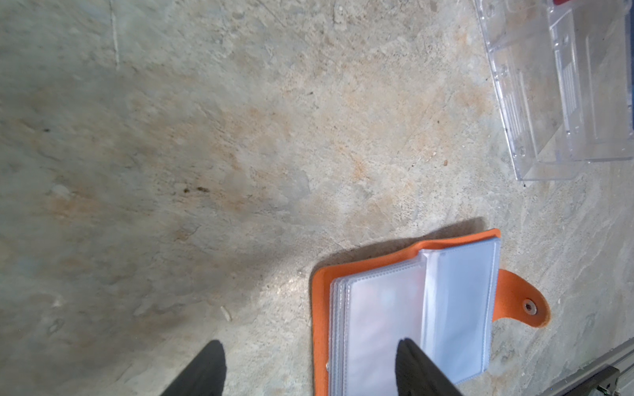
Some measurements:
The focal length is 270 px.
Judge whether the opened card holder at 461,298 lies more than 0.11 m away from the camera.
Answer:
yep
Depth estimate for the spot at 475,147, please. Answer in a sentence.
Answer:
The spot at 475,147 sits about 0.184 m away.
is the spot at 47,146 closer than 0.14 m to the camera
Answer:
yep
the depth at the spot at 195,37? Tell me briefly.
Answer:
Estimated at 0.095 m.
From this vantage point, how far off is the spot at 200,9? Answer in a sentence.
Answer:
It's roughly 0.095 m from the lens.
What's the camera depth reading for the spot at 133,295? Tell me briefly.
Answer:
0.096 m from the camera.
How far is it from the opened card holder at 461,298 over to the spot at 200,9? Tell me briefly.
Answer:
About 0.201 m.
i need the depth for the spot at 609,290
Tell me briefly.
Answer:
0.376 m.
